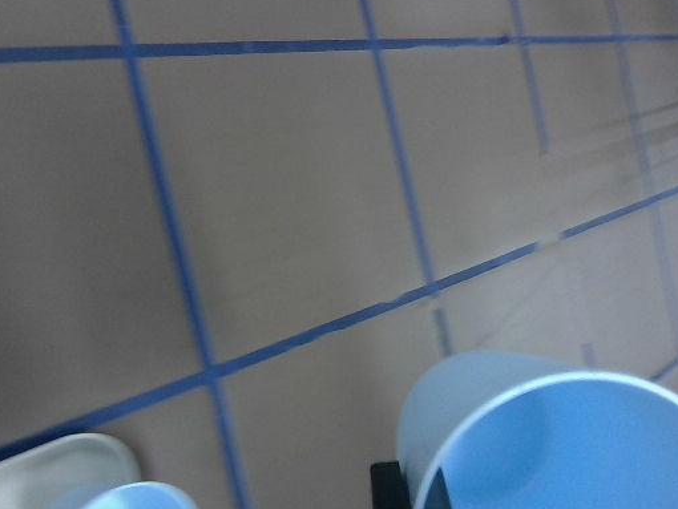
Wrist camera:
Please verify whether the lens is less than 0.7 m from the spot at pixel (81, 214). Yes.
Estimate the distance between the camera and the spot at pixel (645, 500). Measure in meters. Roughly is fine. 0.17 m.
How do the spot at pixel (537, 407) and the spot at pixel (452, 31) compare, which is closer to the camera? The spot at pixel (537, 407).
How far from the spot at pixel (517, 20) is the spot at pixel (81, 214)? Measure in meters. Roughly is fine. 0.58 m.
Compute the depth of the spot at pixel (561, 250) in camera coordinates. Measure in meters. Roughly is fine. 0.75 m.
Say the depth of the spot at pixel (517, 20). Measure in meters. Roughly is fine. 0.75 m.
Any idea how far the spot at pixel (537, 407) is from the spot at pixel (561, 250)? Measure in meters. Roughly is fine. 0.59 m.
